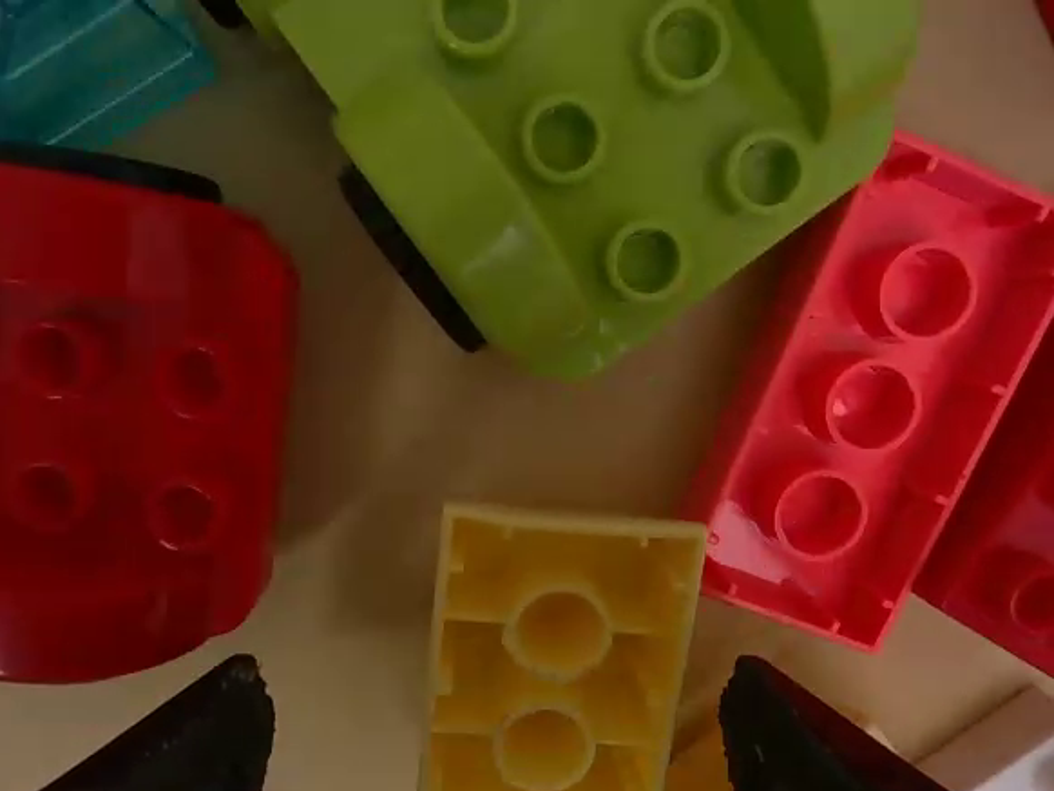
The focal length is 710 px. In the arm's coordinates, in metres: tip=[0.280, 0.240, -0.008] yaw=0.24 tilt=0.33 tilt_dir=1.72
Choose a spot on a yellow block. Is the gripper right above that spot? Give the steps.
Yellow block: pixel (556, 638)
Spot straight below the gripper: (493, 697)
Gap right in the picture ≈ 0.007 m
Gap up in the picture ≈ 0.009 m
Picture right, in the arm's axes = (cos(yaw), sin(yaw)) = (cos(0.24), sin(0.24)) = (0.971, 0.238)
Picture up, in the arm's axes = (-sin(yaw), cos(yaw)) = (-0.238, 0.971)
Move = gap right * picture right + gap up * picture up = 0.007 * (0.971, 0.238) + 0.009 * (-0.238, 0.971) = (0.005, 0.010) m
Target = tip + move = (0.280, 0.240) + (0.005, 0.010) = (0.285, 0.250) m
Length of the move = sqrt(0.005^2 + 0.010^2) = 0.011 m
Lined up (within 0.02 m)? 0.011 < 0.02, so yes
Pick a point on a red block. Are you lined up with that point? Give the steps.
Red block: pixel (871, 399)
Spot straight below the gripper: (493, 697)
Gap right in the picture ≈ 0.054 m
Gap up in the picture ≈ 0.039 m
Picture right, in the arm's axes = (cos(yaw), sin(yaw)) = (cos(0.24), sin(0.24)) = (0.971, 0.238)
Picture up, in the arm's axes = (-sin(yaw), cos(yaw)) = (-0.238, 0.971)
Move = gap right * picture right + gap up * picture up = 0.054 * (0.971, 0.238) + 0.039 * (-0.238, 0.971) = (0.043, 0.051) m
Target = tip + move = (0.280, 0.240) + (0.043, 0.051) = (0.323, 0.291) m
Length of the move = sqrt(0.043^2 + 0.051^2) = 0.067 m
Lined up (within 0.02 m)? 0.067 >= 0.02, so no
